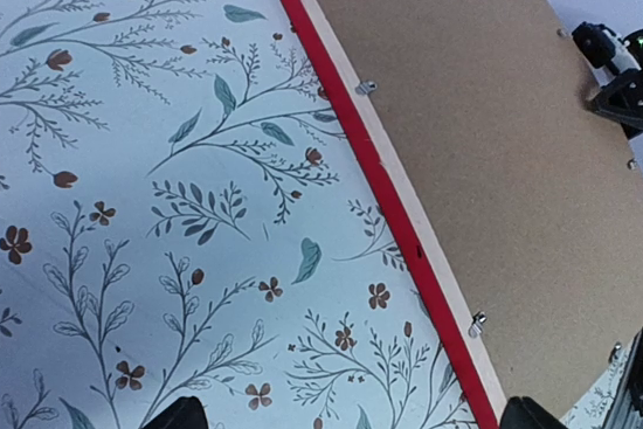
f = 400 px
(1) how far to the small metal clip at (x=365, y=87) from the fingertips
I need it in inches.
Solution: I estimate 8.5 inches.
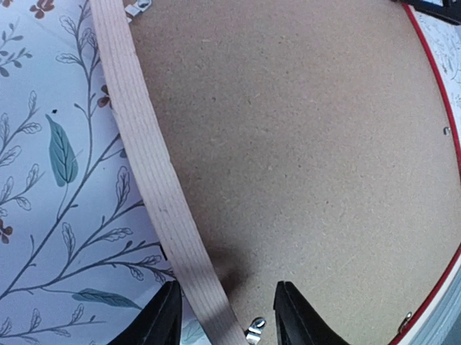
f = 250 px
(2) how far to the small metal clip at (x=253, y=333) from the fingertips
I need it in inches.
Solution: I estimate 1.6 inches.
